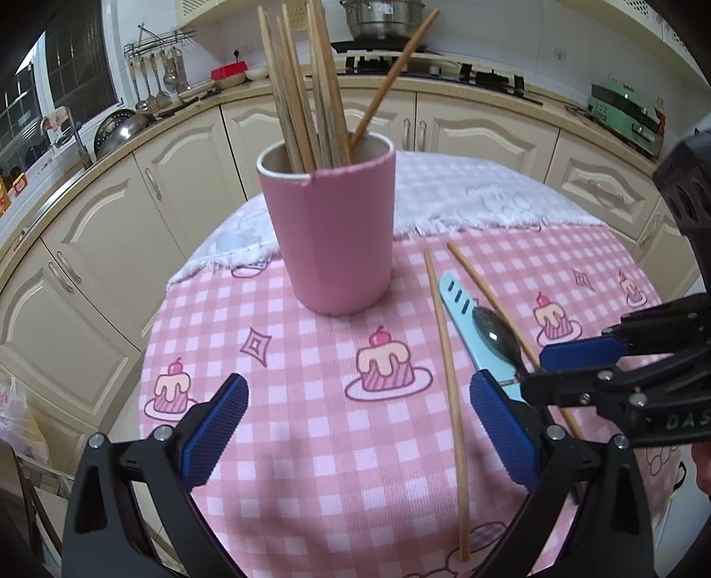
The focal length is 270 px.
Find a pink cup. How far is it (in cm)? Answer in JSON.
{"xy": [332, 217], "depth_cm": 13.3}
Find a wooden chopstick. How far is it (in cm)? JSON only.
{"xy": [453, 392], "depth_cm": 15.6}
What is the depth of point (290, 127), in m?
0.15
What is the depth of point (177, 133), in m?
0.72
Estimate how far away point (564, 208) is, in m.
0.28
